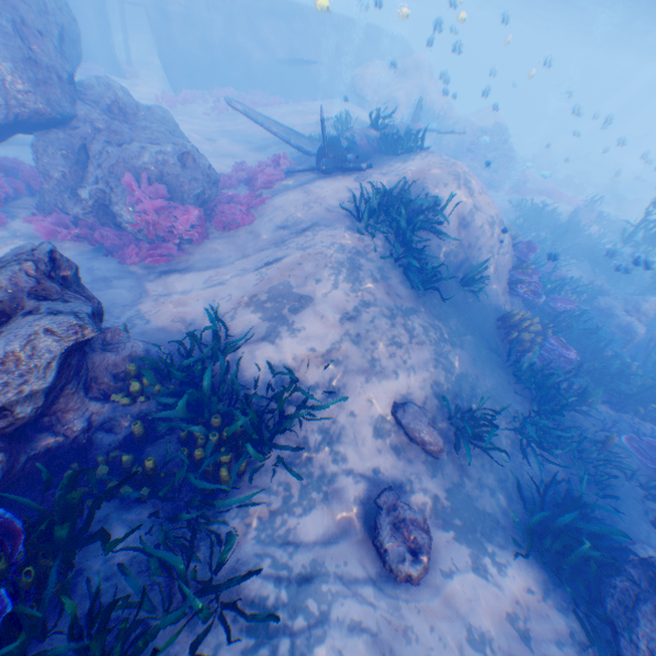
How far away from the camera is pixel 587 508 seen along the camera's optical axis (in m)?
7.39

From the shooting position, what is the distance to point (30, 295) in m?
4.49

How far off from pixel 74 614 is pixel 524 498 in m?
7.55

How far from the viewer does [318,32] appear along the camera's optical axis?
91.3 feet

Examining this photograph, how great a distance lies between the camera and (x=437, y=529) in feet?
20.3

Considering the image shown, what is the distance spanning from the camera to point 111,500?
5006 millimetres

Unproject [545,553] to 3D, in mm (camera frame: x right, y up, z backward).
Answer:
(3839, -3973, -6257)

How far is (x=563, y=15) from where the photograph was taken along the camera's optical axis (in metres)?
37.5

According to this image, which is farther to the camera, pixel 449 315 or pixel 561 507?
pixel 449 315

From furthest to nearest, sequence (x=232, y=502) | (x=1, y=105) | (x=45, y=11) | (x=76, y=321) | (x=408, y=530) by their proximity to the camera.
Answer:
(x=45, y=11) → (x=1, y=105) → (x=408, y=530) → (x=232, y=502) → (x=76, y=321)

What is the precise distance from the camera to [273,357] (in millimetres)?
6821

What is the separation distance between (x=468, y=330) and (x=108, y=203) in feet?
33.8

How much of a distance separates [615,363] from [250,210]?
11.9m

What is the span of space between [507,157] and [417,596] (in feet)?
96.4

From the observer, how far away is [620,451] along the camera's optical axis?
893cm

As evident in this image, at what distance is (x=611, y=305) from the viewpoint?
13.8 meters

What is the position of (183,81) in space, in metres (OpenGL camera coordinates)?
(-9.92, 16.94, -23.87)

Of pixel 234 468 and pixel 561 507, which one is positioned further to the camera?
pixel 561 507

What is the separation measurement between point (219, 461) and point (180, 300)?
4.30 meters

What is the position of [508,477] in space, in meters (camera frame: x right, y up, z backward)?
(3.81, -3.16, -7.46)

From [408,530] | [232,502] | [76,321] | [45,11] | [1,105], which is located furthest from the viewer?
[45,11]

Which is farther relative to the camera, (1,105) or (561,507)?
(1,105)

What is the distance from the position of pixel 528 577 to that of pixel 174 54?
30.9 metres
